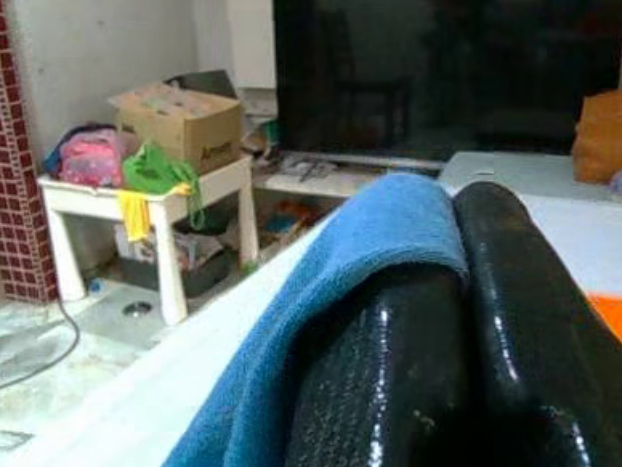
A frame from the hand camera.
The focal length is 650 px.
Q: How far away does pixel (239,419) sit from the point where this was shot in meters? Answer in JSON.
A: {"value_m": 0.072}
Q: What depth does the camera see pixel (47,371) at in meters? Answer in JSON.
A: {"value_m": 1.755}
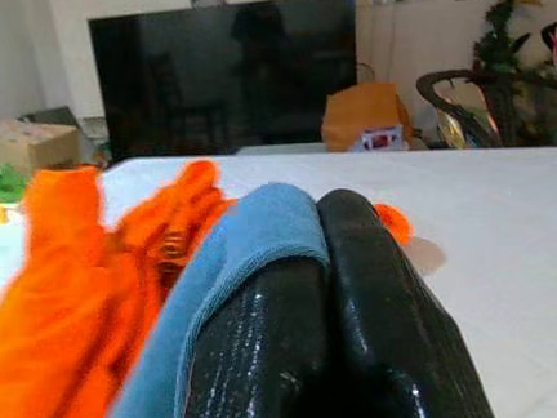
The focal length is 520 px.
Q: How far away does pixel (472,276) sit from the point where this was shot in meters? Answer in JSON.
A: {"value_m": 0.415}
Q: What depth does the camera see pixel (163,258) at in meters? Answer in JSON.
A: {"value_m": 0.338}
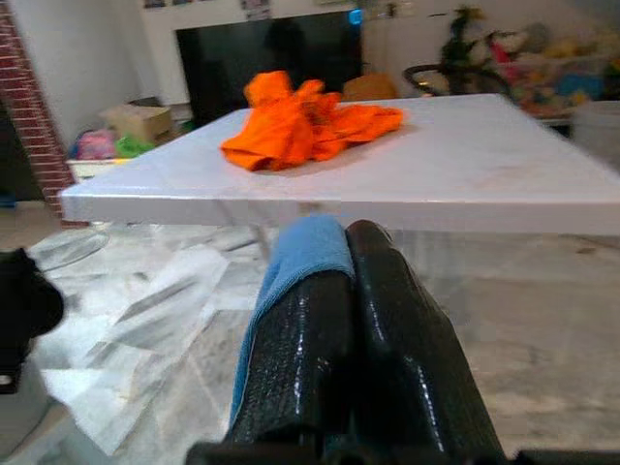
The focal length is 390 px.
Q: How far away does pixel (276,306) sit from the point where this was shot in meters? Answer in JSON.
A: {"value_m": 0.064}
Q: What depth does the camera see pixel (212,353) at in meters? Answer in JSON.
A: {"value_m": 1.253}
